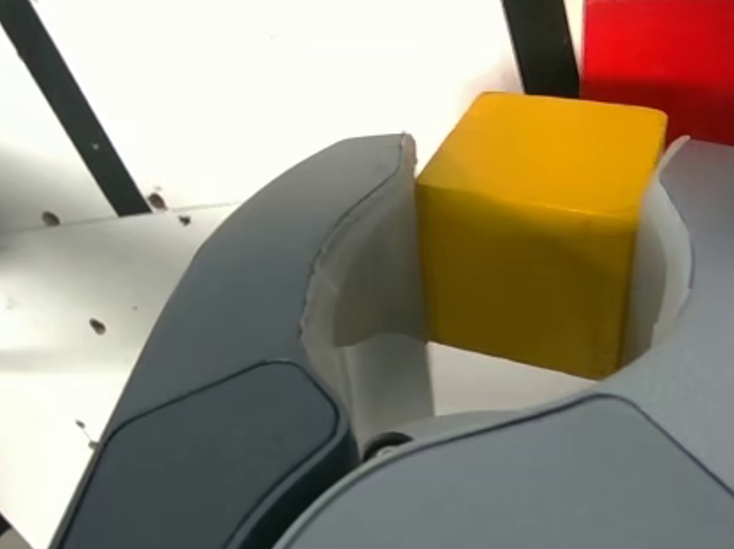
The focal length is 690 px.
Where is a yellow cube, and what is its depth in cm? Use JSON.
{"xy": [535, 231], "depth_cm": 11.1}
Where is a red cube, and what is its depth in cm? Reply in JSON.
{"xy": [675, 39], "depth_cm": 16.0}
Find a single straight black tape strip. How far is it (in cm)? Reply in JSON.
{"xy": [25, 29], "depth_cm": 26.1}
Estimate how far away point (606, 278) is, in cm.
11.0
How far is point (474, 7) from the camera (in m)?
0.210
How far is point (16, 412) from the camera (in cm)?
43.1
